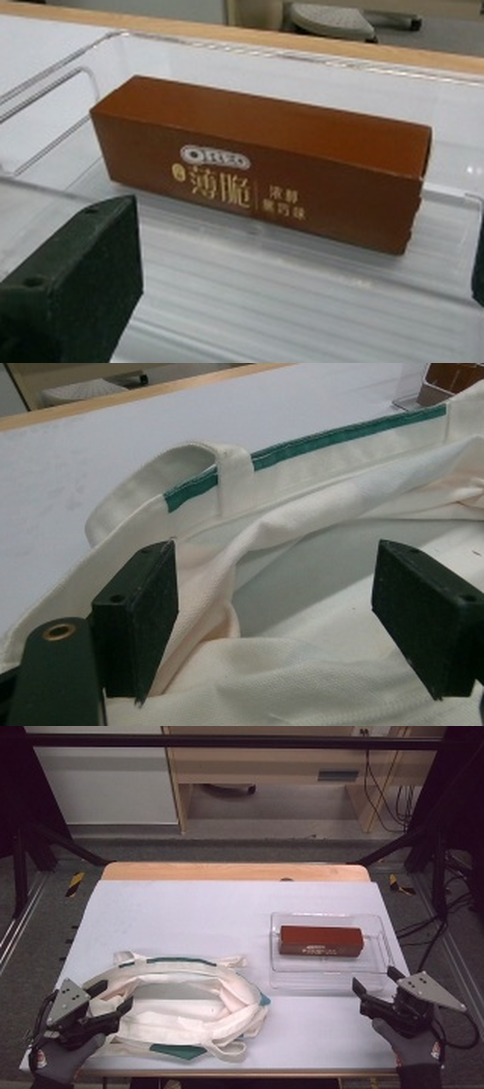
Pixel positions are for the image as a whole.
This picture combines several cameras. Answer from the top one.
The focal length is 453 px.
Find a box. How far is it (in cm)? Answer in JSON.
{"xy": [264, 165], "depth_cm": 23.3}
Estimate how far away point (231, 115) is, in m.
0.25
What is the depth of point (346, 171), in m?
0.22
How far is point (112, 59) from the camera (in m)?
0.29
